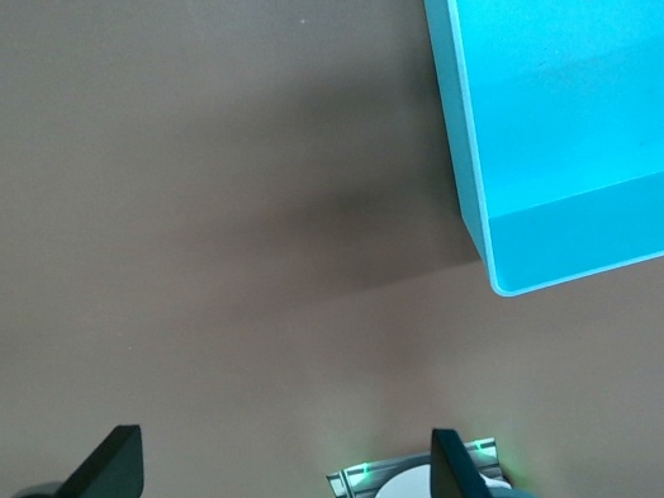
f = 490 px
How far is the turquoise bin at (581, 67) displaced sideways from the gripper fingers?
Right 205 mm
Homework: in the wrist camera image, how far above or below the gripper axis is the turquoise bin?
Up 181 mm
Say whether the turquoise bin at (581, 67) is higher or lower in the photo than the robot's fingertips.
Higher
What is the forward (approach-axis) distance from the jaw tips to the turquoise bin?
~219 mm
